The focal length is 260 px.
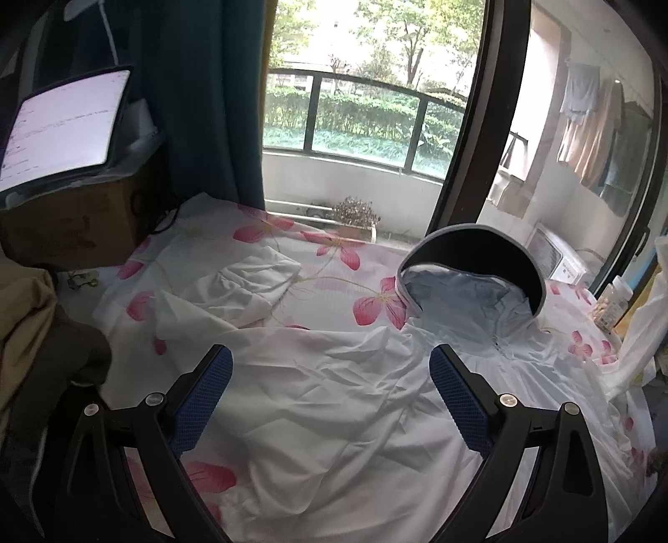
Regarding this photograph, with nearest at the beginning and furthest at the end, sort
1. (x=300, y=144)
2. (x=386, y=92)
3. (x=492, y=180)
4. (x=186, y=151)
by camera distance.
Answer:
(x=186, y=151) < (x=492, y=180) < (x=386, y=92) < (x=300, y=144)

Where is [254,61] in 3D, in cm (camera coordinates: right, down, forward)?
(-9.5, -26.3, 22.4)

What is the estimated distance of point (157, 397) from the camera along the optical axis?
0.063 m

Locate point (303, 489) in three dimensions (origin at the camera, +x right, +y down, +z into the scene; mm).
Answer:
(-19, 149, 133)

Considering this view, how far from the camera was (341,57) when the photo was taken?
4.282 ft

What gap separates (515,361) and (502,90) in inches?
17.30

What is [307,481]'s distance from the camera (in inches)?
5.44

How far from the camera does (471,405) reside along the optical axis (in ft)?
0.227

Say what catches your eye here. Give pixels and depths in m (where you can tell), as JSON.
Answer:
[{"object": "lit tablet", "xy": [62, 125]}, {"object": "flowered sheet", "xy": [334, 255], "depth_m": 0.357}]

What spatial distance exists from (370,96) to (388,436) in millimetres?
1900

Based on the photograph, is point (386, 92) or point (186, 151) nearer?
point (186, 151)

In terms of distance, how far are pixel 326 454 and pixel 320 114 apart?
189.8 cm

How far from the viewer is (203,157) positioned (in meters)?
0.325

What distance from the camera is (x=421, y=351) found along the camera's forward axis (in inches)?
9.74

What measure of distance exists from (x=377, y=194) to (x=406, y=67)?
1.023 meters

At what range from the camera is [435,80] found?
1347 mm

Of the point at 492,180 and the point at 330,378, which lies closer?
the point at 330,378

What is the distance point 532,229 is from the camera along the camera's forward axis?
1800 millimetres
